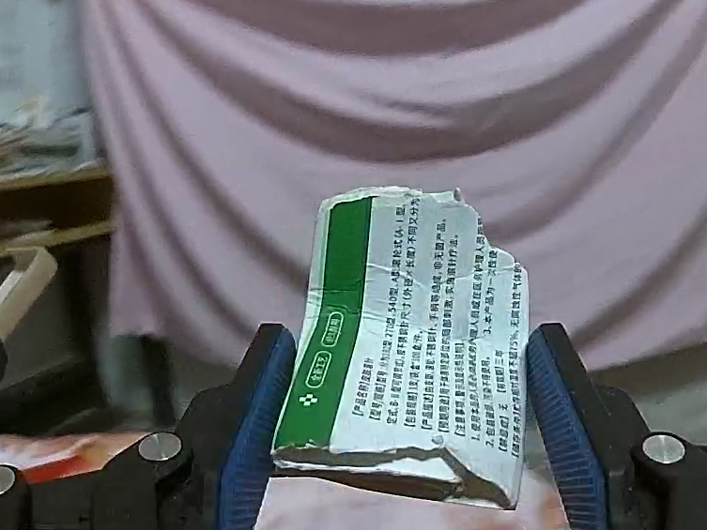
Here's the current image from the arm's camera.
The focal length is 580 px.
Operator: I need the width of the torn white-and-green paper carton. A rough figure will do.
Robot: I'd say 46 mm.
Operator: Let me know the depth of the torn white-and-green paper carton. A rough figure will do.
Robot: 105 mm, roughly.
